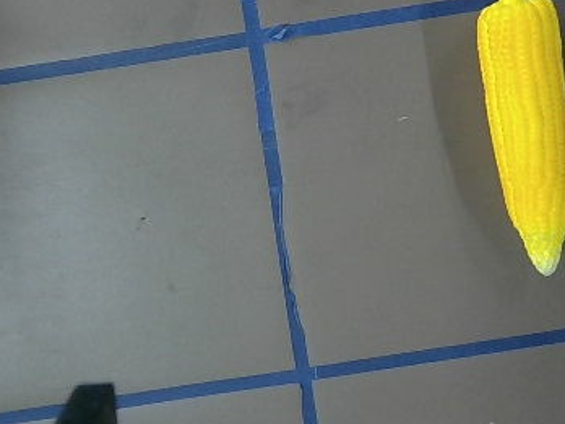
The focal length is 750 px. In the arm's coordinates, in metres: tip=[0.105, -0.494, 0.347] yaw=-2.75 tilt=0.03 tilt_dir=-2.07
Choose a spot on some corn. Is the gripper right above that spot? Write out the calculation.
Corn: at (518, 26)
Where the gripper would land: (298, 166)
Gap right in the image ≈ 0.132 m
Gap up in the image ≈ 0.087 m
Image right, in the arm's axes = (cos(yaw), sin(yaw)) = (cos(-2.75), sin(-2.75)) = (-0.924, -0.382)
Image up, in the arm's axes = (-sin(yaw), cos(yaw)) = (0.382, -0.924)
Move = gap right * image right + gap up * image up = 0.132 * (-0.924, -0.382) + 0.087 * (0.382, -0.924) = (-0.089, -0.131) m
Goal = tip + move = (0.105, -0.494) + (-0.089, -0.131) = (0.016, -0.625) m
Length of the move = sqrt((-0.089)^2 + (-0.131)^2) = 0.158 m
Lined up (within 0.02 m)? 0.158 >= 0.02, so no
